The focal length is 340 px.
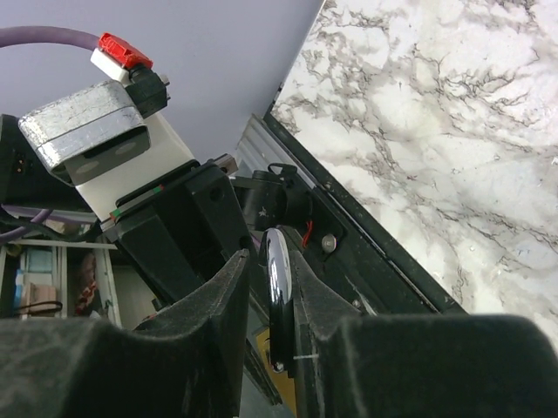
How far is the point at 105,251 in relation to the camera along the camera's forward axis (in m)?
2.520

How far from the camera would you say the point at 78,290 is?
99.79 inches

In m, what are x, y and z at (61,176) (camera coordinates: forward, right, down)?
(0.140, -0.091, -0.015)

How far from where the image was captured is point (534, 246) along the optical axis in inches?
13.11

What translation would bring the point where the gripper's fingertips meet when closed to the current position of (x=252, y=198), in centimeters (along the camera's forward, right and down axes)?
(34.4, -3.6, -3.9)

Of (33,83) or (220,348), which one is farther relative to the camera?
(33,83)

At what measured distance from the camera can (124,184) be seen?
0.570ft

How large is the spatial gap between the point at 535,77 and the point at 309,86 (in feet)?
1.191

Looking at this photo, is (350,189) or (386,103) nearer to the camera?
(386,103)

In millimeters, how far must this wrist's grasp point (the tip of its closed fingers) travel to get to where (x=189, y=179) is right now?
63

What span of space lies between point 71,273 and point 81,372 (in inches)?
118.38

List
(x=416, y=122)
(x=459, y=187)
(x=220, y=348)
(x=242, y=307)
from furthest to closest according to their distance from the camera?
(x=416, y=122) > (x=459, y=187) > (x=242, y=307) > (x=220, y=348)

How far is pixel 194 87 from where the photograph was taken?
672mm

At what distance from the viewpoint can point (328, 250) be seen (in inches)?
21.26

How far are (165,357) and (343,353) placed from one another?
0.090ft

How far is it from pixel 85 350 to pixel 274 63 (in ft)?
2.463

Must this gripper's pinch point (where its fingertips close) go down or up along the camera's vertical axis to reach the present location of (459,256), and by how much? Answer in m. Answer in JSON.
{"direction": "down", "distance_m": 0.032}

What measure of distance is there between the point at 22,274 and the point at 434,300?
99.40 inches

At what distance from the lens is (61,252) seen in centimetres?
239.8

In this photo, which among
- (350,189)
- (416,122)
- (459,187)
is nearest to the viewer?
(459,187)

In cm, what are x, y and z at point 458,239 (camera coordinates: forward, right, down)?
(39.1, 20.3, 3.2)

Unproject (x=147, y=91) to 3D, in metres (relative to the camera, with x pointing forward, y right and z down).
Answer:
(0.144, -0.057, -0.051)

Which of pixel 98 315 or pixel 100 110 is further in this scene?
pixel 98 315

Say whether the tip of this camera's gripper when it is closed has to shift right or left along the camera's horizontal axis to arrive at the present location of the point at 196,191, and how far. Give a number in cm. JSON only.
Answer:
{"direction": "left", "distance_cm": 3.7}

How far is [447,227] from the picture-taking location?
0.402m

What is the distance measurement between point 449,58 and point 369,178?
7.15 inches

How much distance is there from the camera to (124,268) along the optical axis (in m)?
2.566
